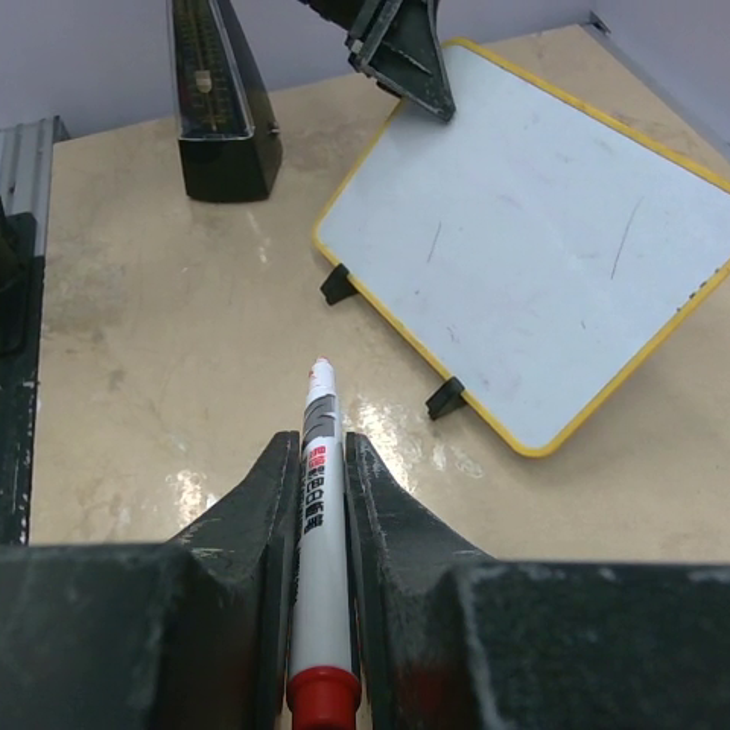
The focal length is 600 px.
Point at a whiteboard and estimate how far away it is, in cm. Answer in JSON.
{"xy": [536, 247], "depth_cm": 42.6}
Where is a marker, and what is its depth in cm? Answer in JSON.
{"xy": [323, 688], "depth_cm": 8.1}
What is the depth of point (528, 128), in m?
0.44
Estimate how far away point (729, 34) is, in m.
0.60
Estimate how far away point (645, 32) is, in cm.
71.7
